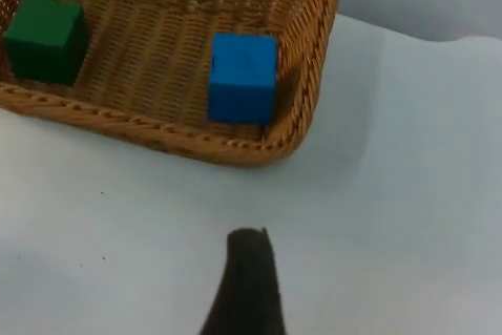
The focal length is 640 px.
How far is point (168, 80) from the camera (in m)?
0.533
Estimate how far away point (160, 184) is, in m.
0.493
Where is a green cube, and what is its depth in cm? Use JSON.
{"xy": [45, 38], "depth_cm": 49.2}
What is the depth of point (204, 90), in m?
0.527
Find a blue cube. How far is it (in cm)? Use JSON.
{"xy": [242, 80], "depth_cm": 46.8}
